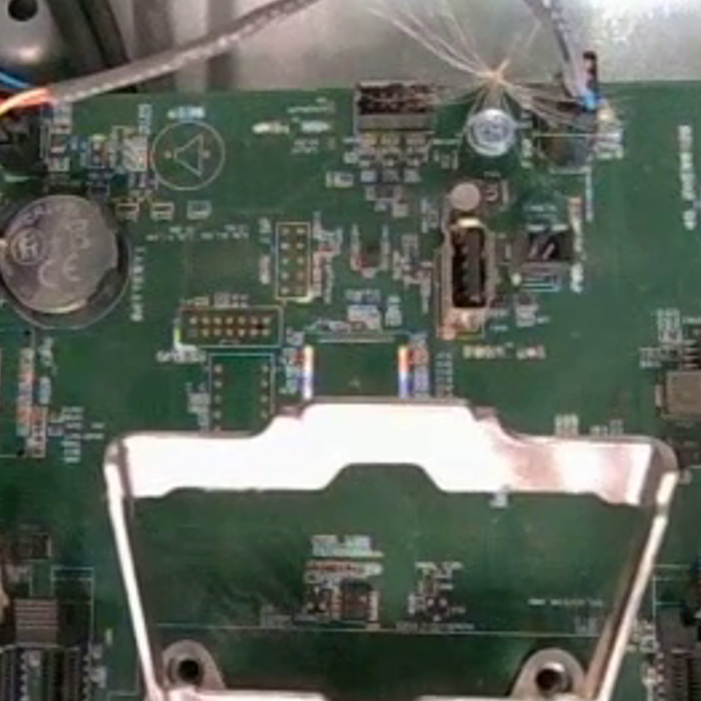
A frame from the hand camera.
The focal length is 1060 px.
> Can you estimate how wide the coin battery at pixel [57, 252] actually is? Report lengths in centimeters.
That'd be about 2.1 centimeters.
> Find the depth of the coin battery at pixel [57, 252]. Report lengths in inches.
The camera is 6.8 inches from the coin battery at pixel [57, 252].
